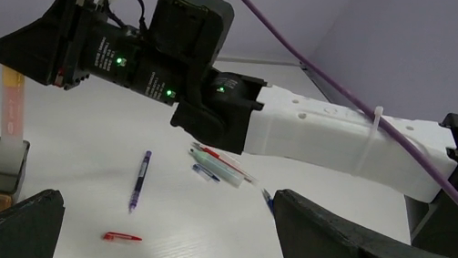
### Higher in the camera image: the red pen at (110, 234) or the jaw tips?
The jaw tips

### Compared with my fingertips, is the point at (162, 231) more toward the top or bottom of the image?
Bottom

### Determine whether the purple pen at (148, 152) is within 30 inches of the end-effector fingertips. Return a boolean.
True

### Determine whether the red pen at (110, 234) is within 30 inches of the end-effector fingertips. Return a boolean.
True

